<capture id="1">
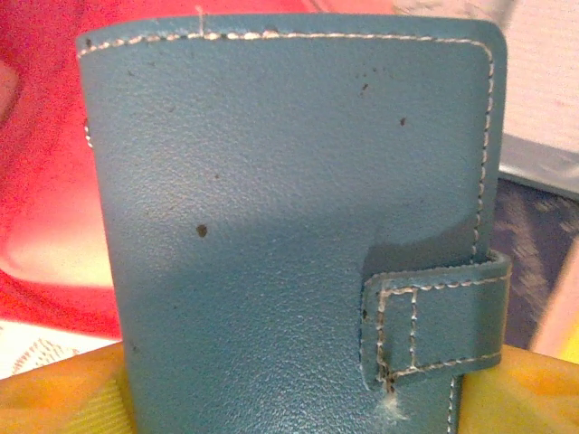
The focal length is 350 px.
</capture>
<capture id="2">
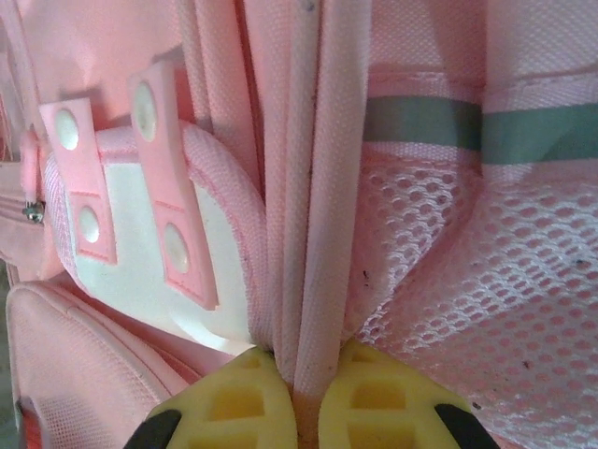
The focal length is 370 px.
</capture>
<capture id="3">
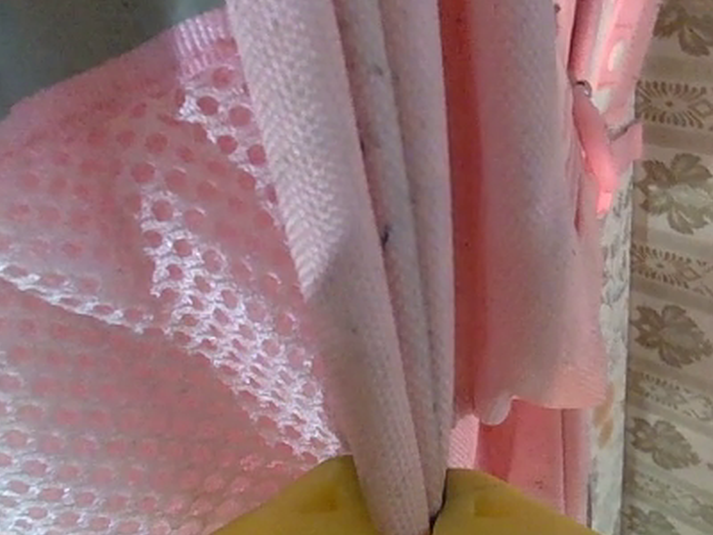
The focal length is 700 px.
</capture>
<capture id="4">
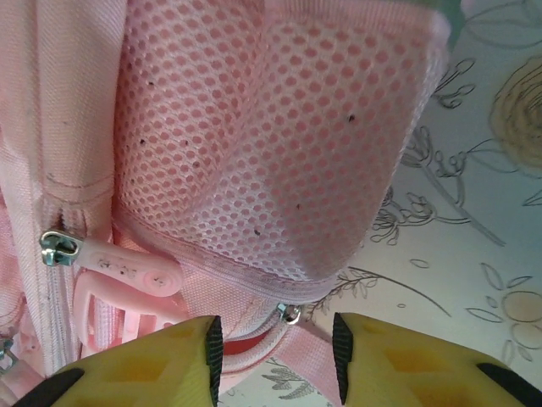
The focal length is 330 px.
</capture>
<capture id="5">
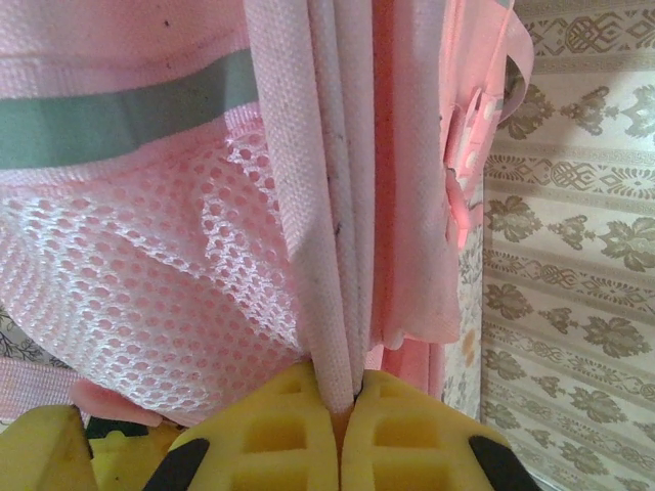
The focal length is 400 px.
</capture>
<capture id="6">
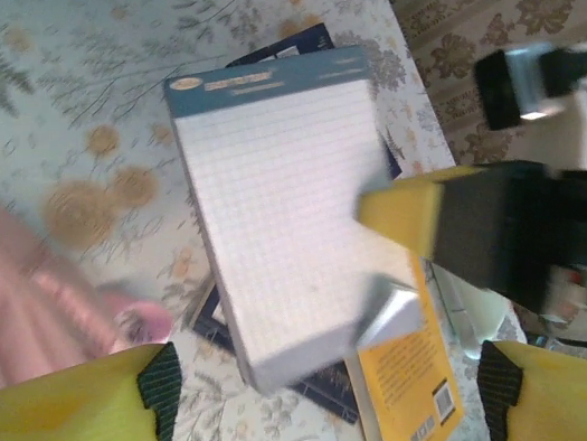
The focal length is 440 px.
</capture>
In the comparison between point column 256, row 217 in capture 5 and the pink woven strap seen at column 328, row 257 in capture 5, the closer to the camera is the pink woven strap seen at column 328, row 257 in capture 5.
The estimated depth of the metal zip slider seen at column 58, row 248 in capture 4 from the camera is 9.3 centimeters.
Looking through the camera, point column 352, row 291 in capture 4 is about 14.7 centimeters away.
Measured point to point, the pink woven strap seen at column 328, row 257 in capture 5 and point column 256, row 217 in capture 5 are 3.0 centimeters apart.
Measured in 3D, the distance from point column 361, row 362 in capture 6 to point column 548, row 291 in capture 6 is 23.3 centimeters.
